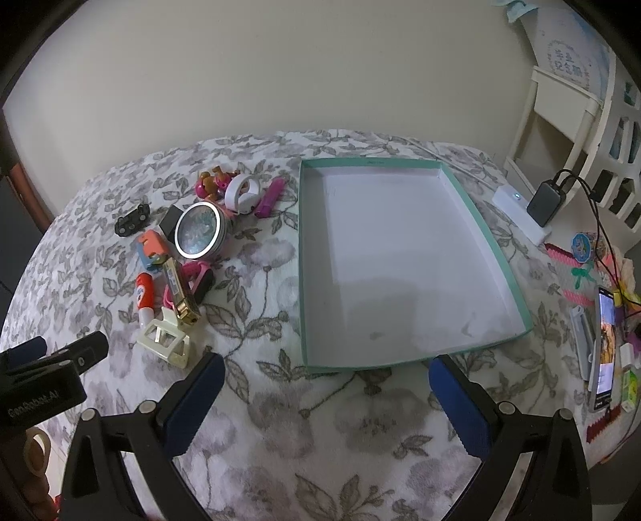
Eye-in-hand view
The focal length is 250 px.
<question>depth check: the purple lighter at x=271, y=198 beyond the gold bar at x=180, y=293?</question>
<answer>Yep</answer>
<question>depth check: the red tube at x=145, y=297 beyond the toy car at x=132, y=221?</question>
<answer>Nope</answer>
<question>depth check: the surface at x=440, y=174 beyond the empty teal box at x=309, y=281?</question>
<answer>Yep</answer>
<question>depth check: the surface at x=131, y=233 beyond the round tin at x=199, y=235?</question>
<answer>Yep</answer>
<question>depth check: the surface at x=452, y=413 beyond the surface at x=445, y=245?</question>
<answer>Nope</answer>
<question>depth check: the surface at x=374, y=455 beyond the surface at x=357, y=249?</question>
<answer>Nope</answer>
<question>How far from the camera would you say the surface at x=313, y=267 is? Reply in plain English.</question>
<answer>The distance from the camera to the surface at x=313, y=267 is 26.1 cm.</answer>
